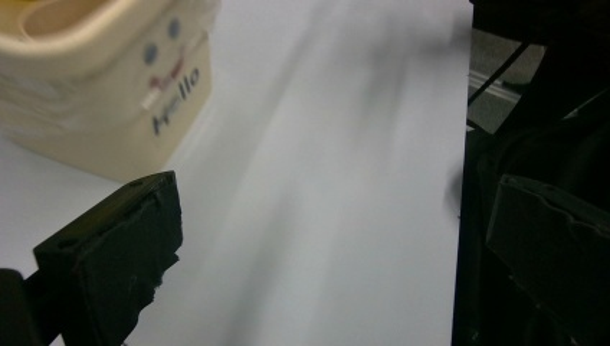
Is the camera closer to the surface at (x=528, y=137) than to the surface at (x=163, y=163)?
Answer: No.
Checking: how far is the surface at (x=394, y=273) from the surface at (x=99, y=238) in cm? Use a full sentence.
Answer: As the crow flies, the surface at (x=394, y=273) to the surface at (x=99, y=238) is 24.4 centimeters.
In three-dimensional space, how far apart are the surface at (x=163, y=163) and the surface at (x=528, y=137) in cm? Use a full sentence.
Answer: The actual distance between the surface at (x=163, y=163) and the surface at (x=528, y=137) is close to 38.5 centimeters.
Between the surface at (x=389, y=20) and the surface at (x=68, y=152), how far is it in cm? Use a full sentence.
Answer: The surface at (x=68, y=152) and the surface at (x=389, y=20) sit about 39.7 centimeters from each other.
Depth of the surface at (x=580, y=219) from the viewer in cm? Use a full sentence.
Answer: The distance from the camera to the surface at (x=580, y=219) is 6.3 centimeters.
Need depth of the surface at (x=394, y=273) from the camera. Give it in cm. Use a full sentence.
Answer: By my estimate, the surface at (x=394, y=273) is 26.3 centimeters from the camera.
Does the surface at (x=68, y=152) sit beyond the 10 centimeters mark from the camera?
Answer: Yes.
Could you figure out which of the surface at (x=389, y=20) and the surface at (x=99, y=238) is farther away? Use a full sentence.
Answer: Comparing how far the surface at (x=389, y=20) and the surface at (x=99, y=238) are from the camera, the farther is the surface at (x=389, y=20).
